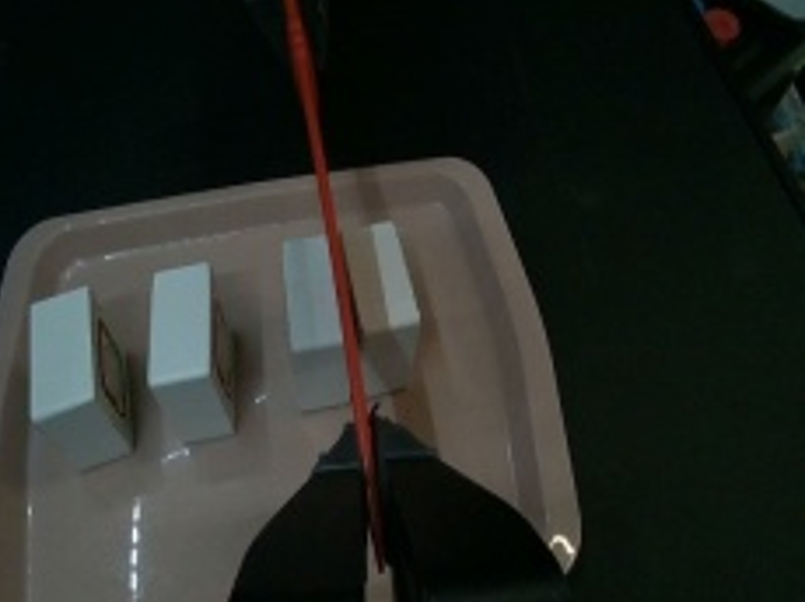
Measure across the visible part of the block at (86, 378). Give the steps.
Real span ≈ 3.3 cm
Edge pixels: (33, 378), (127, 378)
Span in pixels = 127 − 33 = 94 px
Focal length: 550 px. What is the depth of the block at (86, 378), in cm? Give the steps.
Distance from the camera = focal length × real span / span in pixels = 550 × 3.3 / 94 = 19.3 cm
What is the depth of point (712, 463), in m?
0.197
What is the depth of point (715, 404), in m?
0.206
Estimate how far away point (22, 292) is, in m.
0.213
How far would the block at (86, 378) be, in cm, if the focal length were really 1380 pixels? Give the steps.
Distance from the camera = focal length × real span / span in pixels = 1380 × 3.3 / 94 = 48.4 cm
